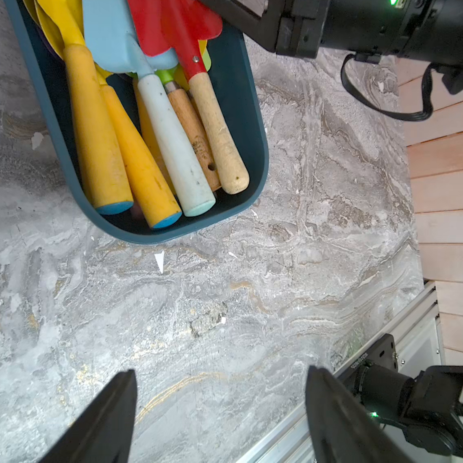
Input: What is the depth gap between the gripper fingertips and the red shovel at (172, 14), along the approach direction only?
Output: 17.9 centimeters or so.
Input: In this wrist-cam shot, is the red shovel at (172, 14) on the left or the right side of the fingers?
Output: The red shovel at (172, 14)? left.
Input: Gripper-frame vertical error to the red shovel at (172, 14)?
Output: Move the gripper 12.6 centimeters up.
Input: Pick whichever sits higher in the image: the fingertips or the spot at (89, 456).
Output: The fingertips are higher in the image.
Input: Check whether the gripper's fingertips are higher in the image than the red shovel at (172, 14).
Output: No.
